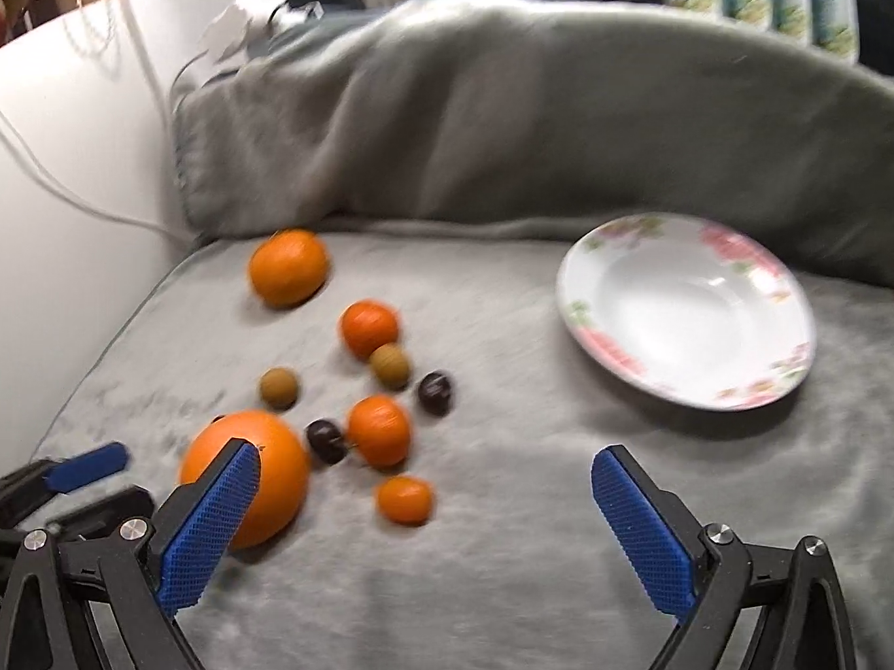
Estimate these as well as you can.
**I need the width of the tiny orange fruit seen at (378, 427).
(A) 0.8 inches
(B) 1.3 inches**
(B)

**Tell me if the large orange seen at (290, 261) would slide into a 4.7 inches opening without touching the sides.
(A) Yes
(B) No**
(A)

